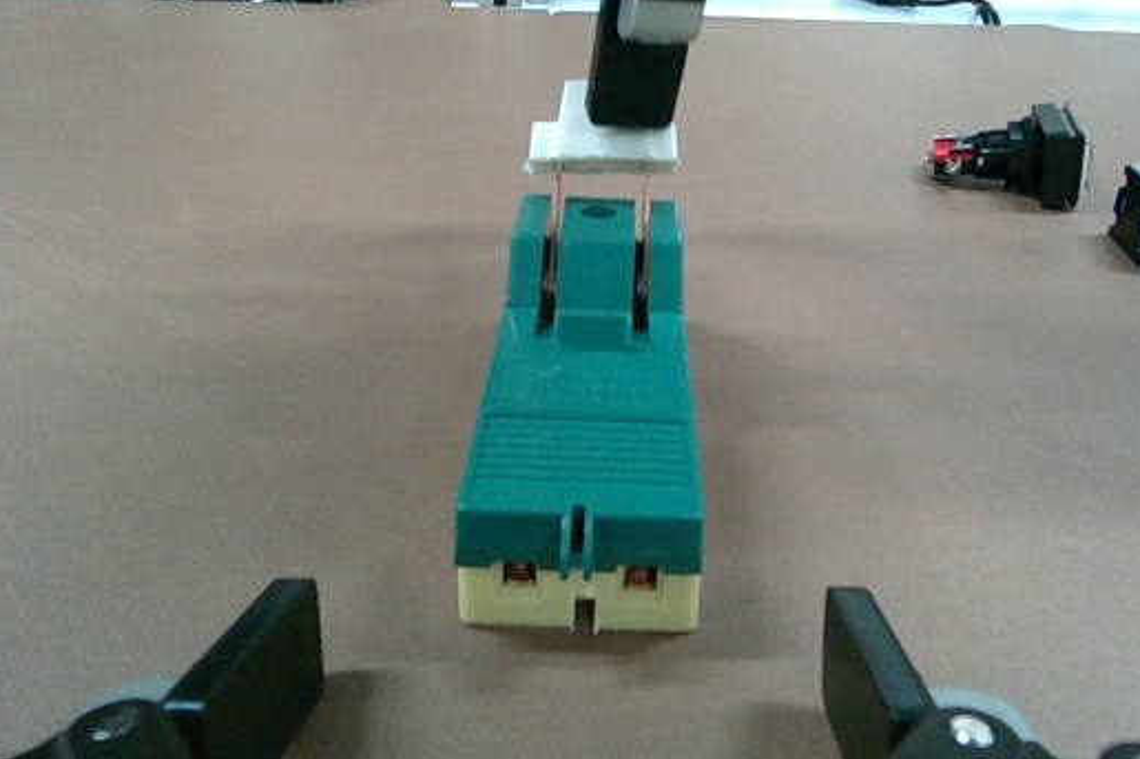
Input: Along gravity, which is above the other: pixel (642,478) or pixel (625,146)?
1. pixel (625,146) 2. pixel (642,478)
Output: 1
